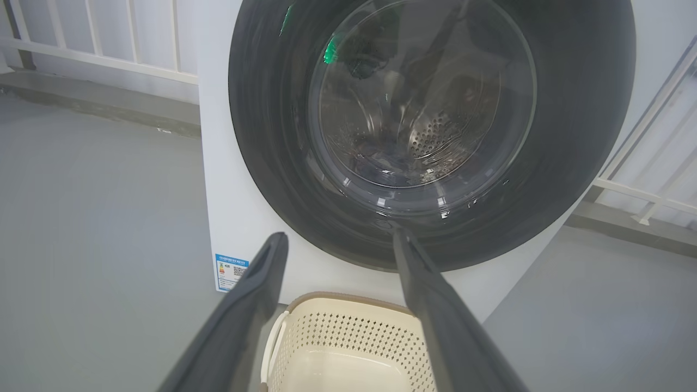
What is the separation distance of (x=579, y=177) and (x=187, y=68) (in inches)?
45.50

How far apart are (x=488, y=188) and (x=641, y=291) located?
3.427 feet

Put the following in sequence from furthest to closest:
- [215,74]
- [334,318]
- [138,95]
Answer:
[138,95], [334,318], [215,74]

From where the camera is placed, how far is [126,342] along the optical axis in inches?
16.68

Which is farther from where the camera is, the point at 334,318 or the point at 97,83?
the point at 97,83

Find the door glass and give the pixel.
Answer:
(420, 109)

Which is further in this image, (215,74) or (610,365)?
(610,365)

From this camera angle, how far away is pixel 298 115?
0.374 meters

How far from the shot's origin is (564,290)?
0.811m

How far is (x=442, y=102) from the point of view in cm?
37.3

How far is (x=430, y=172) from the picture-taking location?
1.389 ft

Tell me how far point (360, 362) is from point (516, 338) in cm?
39.1

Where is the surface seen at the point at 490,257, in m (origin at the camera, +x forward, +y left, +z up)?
(0.400, -0.214, -0.100)

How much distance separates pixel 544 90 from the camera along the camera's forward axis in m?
0.315

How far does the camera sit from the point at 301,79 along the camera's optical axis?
1.160 ft

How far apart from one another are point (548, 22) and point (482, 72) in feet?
0.269

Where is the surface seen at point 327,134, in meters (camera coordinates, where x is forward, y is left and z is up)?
(0.405, 0.031, 0.085)

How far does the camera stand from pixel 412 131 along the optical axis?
1.316 feet
